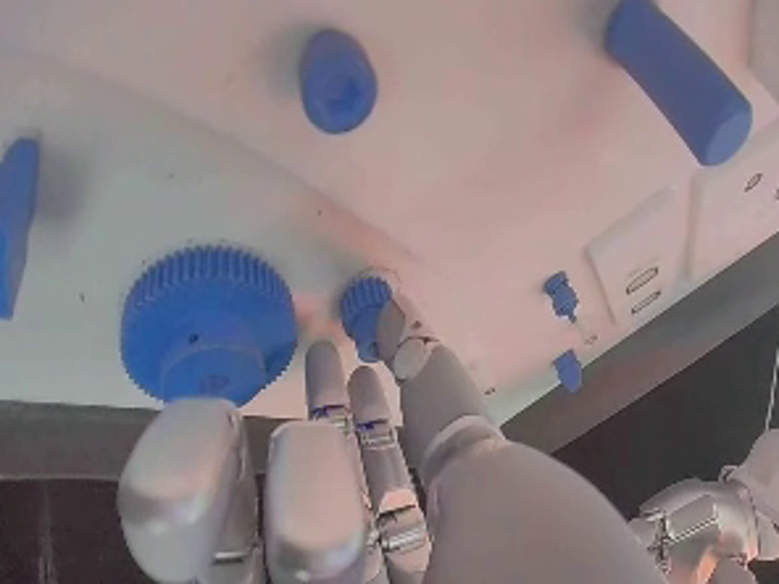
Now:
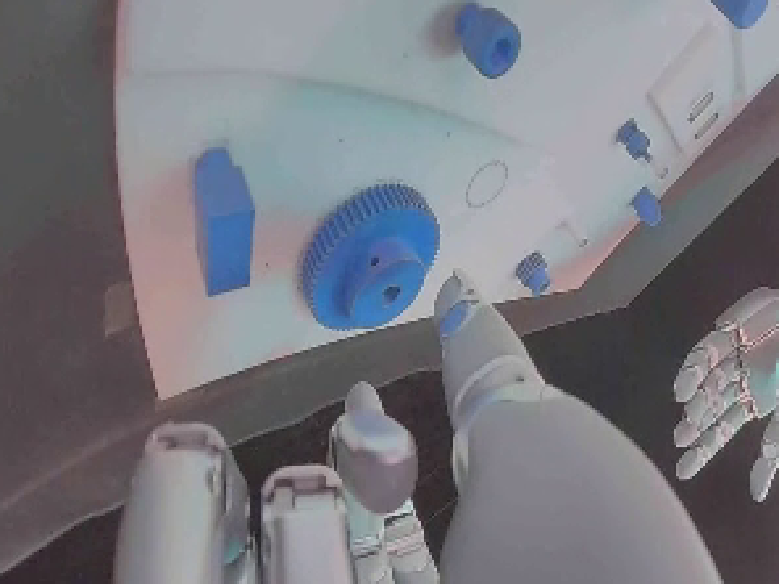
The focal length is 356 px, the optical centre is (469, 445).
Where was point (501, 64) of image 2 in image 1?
[344, 115]
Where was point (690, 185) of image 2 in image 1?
[618, 360]
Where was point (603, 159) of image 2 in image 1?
[522, 306]
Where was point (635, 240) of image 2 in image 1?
[550, 403]
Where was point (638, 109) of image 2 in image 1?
[571, 263]
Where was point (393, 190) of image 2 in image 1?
[238, 259]
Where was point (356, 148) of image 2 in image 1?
[192, 191]
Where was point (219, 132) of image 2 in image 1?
[30, 122]
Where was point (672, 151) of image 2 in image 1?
[604, 319]
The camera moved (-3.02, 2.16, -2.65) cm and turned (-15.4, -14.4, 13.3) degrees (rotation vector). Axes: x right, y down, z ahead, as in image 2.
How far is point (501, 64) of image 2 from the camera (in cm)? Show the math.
Same point in image 1: (344, 115)
Lens distortion: too large to triangulate
Estimated depth ≈ 6.8 cm
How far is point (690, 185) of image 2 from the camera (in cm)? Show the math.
Same point in image 1: (618, 360)
Lens distortion: too large to triangulate
Estimated depth ≈ 31.4 cm
